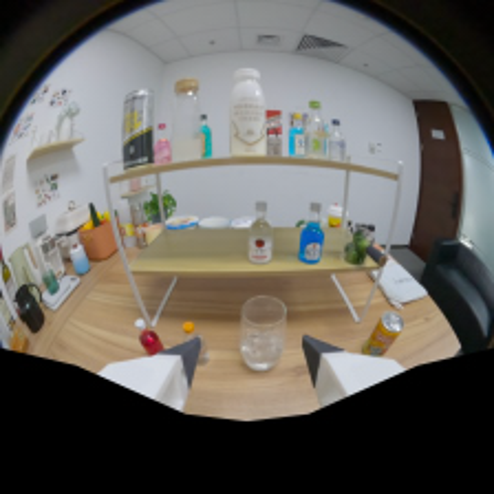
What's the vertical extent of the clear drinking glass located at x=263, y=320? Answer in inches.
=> It's 5.4 inches tall.
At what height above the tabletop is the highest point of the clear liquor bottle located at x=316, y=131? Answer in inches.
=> It reaches 16.4 inches.
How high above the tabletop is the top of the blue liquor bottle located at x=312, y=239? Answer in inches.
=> It reaches 9.8 inches.
